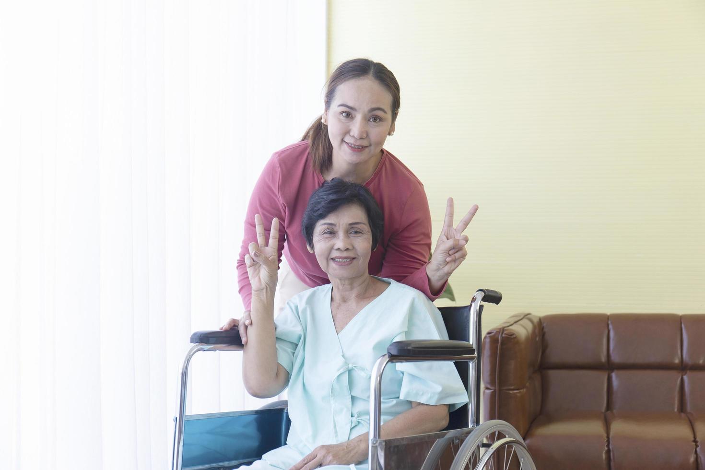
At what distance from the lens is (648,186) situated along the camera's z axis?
10.4 ft

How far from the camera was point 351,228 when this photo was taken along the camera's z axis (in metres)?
1.55

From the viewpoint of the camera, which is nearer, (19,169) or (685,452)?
(19,169)

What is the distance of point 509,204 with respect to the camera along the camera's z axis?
326cm

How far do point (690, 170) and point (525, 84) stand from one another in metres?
0.91

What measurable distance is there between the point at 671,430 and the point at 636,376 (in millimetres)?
483

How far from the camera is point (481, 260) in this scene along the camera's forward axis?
328 cm

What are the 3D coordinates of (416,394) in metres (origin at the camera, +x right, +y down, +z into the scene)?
(0.14, 0.35, 1.40)

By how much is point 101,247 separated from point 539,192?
2.24 m

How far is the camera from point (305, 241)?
1.78 m

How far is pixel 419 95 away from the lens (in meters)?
3.35

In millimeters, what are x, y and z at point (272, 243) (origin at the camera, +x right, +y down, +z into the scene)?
(-188, 21, 1504)

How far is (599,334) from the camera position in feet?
9.78

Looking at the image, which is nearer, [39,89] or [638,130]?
[39,89]

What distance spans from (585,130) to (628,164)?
0.27m

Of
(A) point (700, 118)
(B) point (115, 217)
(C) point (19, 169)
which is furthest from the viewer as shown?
(A) point (700, 118)

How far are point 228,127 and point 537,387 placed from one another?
178 centimetres

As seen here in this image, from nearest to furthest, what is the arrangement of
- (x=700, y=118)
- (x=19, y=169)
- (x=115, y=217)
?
(x=19, y=169), (x=115, y=217), (x=700, y=118)

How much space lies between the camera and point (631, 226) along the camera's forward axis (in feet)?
10.4

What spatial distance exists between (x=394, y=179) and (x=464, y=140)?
164 centimetres

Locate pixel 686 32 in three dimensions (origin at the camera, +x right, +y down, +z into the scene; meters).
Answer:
(1.65, -1.00, 3.16)

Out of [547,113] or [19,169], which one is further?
[547,113]

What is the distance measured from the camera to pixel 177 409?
1412mm
